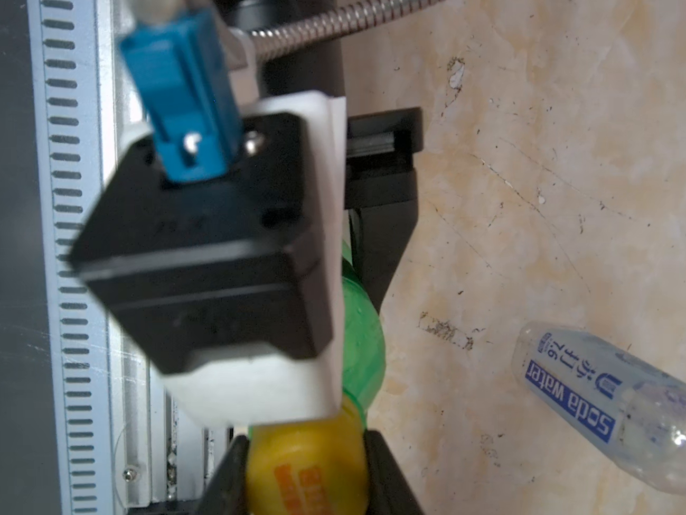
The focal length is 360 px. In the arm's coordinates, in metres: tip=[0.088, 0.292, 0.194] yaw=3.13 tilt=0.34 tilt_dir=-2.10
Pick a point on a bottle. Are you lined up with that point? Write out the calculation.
Bottle: at (362, 340)
Going straight down, the gripper lands at: (309, 459)
Error right in the image ≈ 0.025 m
Error up in the image ≈ 0.017 m
Image right, in the arm's axes = (cos(yaw), sin(yaw)) = (cos(3.13), sin(3.13)) = (-1.000, 0.012)
Image up, in the arm's axes = (-sin(yaw), cos(yaw)) = (-0.012, -1.000)
Move = error right * image right + error up * image up = 0.025 * (-1.000, 0.012) + 0.017 * (-0.012, -1.000) = (-0.025, -0.017) m
Target = tip + move = (0.088, 0.292) + (-0.025, -0.017) = (0.063, 0.275) m
Length of the move = sqrt((-0.025)^2 + (-0.017)^2) = 0.030 m
Lined up (within 0.02 m)? 0.030 >= 0.02, so no
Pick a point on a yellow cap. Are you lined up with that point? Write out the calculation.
Yellow cap: at (307, 485)
Going straight down, the gripper lands at: (309, 459)
Error right in the image ≈ -0.003 m
Error up in the image ≈ 0.007 m (measured in the arm's xy plane; from this camera angle, the point appears below the landing spot)
Image right, in the arm's axes = (cos(yaw), sin(yaw)) = (cos(3.13), sin(3.13)) = (-1.000, 0.012)
Image up, in the arm's axes = (-sin(yaw), cos(yaw)) = (-0.012, -1.000)
Move = error right * image right + error up * image up = -0.003 * (-1.000, 0.012) + 0.007 * (-0.012, -1.000) = (0.003, -0.007) m
Target = tip + move = (0.088, 0.292) + (0.003, -0.007) = (0.091, 0.285) m
Length of the move = sqrt(0.003^2 + (-0.007)^2) = 0.008 m
Lined up (within 0.02 m)? 0.008 < 0.02, so yes
